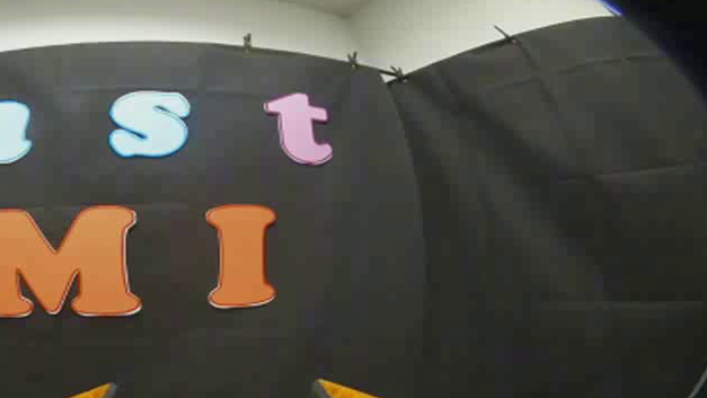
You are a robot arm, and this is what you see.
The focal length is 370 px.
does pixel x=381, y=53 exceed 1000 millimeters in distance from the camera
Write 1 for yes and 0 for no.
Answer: 1
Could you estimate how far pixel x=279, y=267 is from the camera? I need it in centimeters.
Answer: about 89.5 centimeters
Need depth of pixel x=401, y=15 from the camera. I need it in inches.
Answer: about 85.8 inches
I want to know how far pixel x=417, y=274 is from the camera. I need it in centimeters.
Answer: about 113.9 centimeters
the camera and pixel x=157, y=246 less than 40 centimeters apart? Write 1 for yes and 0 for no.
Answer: 0
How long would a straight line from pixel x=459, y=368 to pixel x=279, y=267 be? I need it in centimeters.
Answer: about 67.7 centimeters
